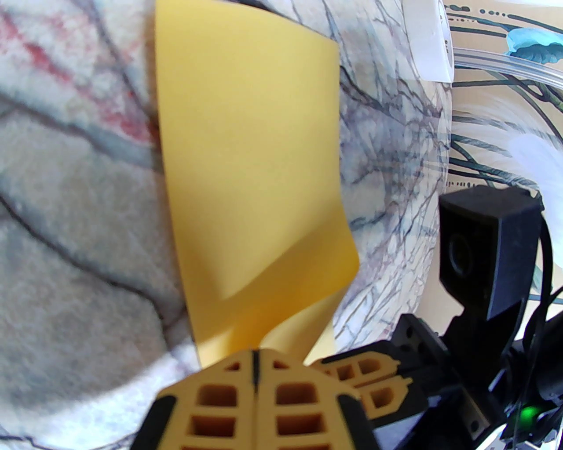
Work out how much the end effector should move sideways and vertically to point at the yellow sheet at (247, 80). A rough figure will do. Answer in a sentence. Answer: Jog 0.00 m right and 0.08 m up.
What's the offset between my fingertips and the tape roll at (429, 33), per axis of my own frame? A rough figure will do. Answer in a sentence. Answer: Shift 0.17 m right, 0.15 m up and 0.18 m forward.
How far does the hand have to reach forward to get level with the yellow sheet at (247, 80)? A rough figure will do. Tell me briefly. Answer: Around 0.04 m to go.
